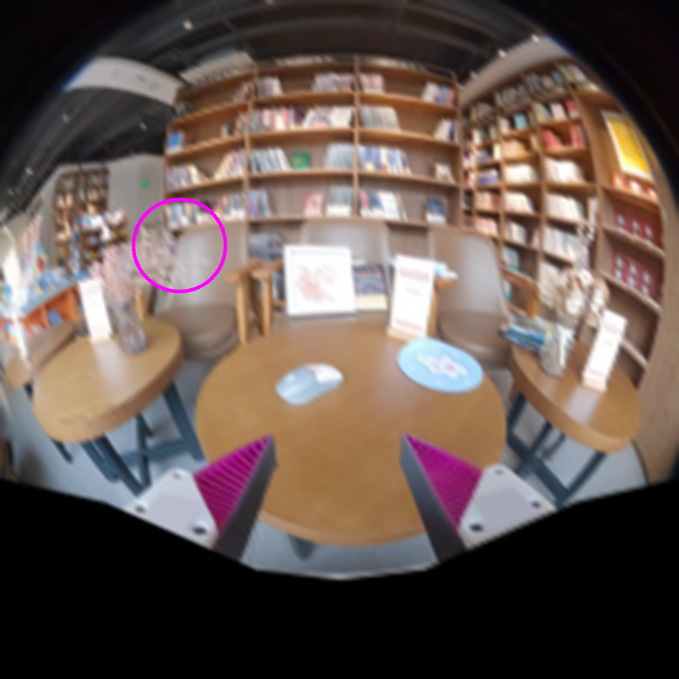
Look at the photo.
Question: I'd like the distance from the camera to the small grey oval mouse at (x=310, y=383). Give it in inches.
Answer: ~17.5 inches

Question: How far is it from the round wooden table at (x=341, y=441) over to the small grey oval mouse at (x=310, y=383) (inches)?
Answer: ~4.5 inches

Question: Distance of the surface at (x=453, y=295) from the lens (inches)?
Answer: ~48.8 inches

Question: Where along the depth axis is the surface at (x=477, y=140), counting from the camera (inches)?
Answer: ~101.3 inches

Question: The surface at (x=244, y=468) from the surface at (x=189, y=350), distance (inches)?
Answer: ~35.6 inches

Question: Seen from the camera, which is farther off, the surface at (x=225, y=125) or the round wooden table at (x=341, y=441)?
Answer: The surface at (x=225, y=125)

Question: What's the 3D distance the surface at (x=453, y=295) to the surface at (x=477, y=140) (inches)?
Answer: ~128.4 inches

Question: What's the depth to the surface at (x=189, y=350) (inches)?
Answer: ~33.9 inches

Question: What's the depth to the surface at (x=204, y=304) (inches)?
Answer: ~46.8 inches

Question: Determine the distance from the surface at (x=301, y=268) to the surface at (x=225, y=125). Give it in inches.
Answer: ~71.9 inches

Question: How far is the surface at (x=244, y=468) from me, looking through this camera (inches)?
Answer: ~4.4 inches

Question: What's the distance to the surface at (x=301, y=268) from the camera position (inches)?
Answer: ~41.2 inches

